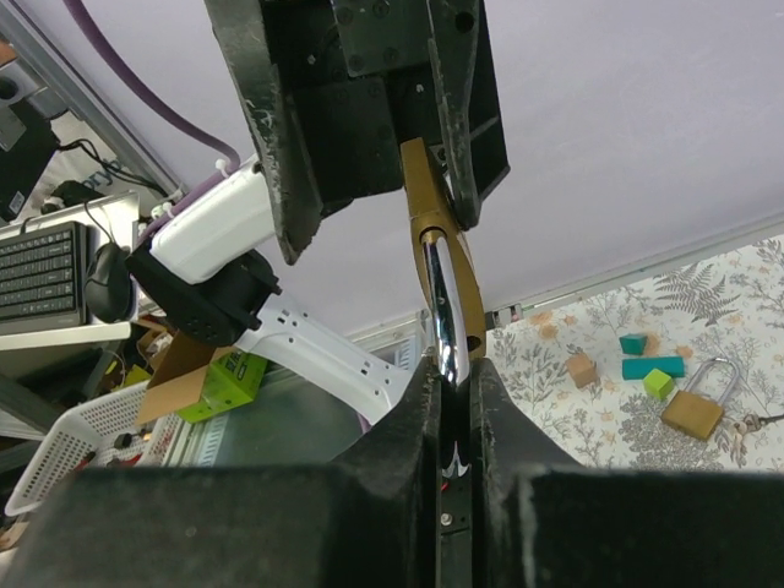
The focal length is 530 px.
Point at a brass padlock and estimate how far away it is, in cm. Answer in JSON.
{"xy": [691, 415], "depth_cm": 61.5}
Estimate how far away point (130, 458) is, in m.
1.164
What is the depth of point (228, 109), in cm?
68.5
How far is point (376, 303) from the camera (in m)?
0.935
